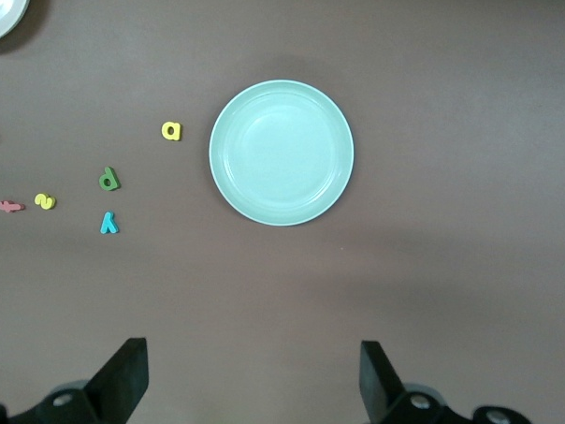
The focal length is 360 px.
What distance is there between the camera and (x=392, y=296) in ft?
1.872

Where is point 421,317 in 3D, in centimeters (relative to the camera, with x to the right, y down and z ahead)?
(22.3, 17.0, 57.8)

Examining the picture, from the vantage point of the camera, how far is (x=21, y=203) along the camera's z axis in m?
0.541

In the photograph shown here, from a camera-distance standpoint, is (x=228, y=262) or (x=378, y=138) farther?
(x=228, y=262)

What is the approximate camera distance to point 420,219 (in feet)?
1.787

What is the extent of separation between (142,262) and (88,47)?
1.036 ft

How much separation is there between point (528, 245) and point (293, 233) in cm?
36.2

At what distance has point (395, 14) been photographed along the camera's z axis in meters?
0.486

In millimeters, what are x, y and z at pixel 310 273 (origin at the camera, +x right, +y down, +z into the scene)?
(43, 96, 563)

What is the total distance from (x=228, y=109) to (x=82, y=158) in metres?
0.232

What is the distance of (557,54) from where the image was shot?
1.629ft

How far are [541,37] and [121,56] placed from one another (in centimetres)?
57.4

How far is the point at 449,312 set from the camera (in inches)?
22.67

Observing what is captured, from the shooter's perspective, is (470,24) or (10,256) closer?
(470,24)

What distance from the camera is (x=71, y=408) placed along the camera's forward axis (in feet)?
0.333

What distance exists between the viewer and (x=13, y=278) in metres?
0.566

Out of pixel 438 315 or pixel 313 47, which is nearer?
pixel 313 47

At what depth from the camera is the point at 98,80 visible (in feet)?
1.653

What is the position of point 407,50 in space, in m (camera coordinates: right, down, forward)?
(0.171, -0.221, 0.495)

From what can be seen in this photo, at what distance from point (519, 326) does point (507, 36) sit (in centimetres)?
44.0
